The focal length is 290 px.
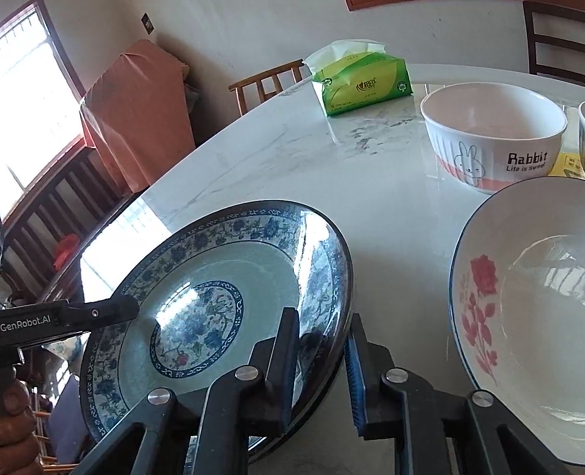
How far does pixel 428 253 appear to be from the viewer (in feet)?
0.54

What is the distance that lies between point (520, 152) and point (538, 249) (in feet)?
0.19

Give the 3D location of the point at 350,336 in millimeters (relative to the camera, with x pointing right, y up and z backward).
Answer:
(20, -35, -97)

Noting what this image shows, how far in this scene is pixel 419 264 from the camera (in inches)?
6.38

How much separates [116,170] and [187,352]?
7.592 ft

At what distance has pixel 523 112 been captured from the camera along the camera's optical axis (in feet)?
0.53

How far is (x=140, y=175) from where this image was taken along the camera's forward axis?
1.86 meters

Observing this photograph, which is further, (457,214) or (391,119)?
(391,119)

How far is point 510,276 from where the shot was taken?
123mm

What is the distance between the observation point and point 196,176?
0.41 meters

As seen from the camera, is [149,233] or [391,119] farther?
[149,233]

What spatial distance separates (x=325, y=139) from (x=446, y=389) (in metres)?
0.29

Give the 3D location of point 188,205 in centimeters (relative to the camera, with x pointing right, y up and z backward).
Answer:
(-13.3, 4.1, -34.9)

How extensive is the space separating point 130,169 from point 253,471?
7.078ft

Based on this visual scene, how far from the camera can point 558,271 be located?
0.11 metres

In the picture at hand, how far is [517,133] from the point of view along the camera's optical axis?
0.17 meters

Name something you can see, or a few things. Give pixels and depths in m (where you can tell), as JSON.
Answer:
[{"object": "green tissue pack", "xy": [363, 78], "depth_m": 0.335}, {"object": "white rose plate", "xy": [573, 321]}, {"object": "Rabbit bowl", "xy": [494, 134]}, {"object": "blue-and-white floral plate", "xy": [208, 302], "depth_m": 0.180}]

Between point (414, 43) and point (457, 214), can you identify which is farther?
point (414, 43)
